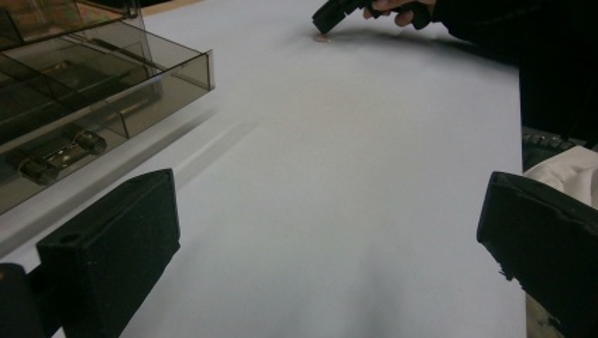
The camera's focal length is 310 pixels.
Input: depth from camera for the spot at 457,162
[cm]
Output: Approximately 24.2 cm.
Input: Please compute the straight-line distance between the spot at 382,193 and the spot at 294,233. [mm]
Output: Roughly 70 mm in a straight line.
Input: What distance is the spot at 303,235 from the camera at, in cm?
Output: Depth: 17.9 cm.
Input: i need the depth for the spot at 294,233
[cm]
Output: The camera is 18.1 cm from the spot at 294,233.
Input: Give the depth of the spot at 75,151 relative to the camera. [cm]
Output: Estimated at 15.0 cm.
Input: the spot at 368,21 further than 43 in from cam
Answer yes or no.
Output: no
